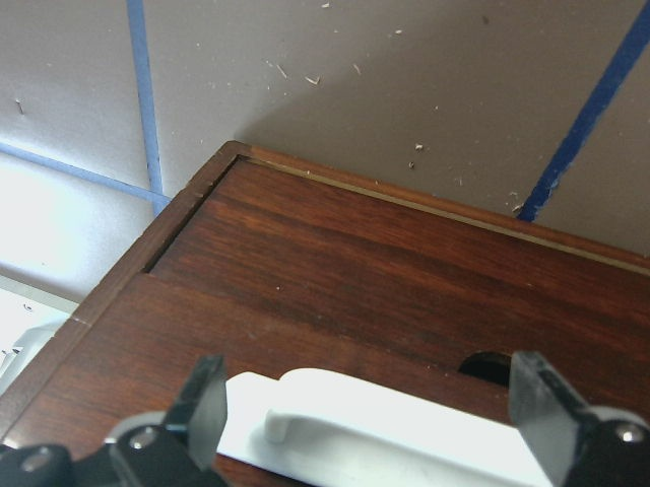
What distance separates point (542, 170) from the camera? Roughly is fine. Don't use digits.

Two hundred forty-nine millimetres.

nearer the camera? point (181, 255) or point (204, 337)

Point (204, 337).

How much distance lies between point (80, 433) and point (542, 170), point to point? Roughly is fine. Don't use digits.

Two hundred thirty-seven millimetres.

Not the pixel distance, the real one: how far is point (204, 337) from point (181, 255)? Roughly is fine. Don't use digits.

Fifty-one millimetres.

From the camera, how far is point (618, 425)? Roughly is fine. Don't use digits.

One hundred one millimetres.

